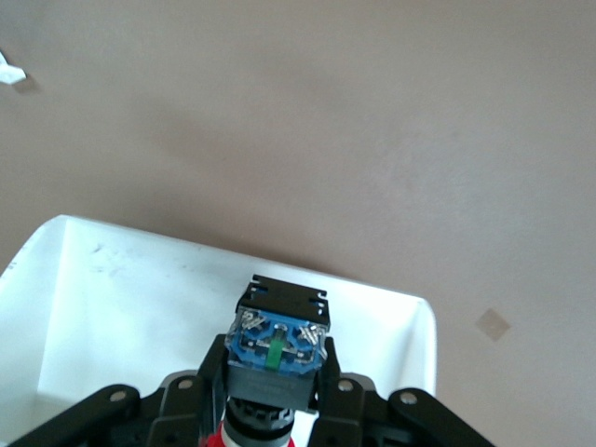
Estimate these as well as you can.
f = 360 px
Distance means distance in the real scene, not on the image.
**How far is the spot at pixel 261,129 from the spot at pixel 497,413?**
about 38.7 centimetres

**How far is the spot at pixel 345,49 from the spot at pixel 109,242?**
about 28.4 centimetres

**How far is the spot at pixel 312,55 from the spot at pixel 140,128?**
about 19.6 centimetres

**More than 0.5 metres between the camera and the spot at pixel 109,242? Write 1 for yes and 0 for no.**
0

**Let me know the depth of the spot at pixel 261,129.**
about 37.4 centimetres

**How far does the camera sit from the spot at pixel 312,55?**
about 36.5 centimetres

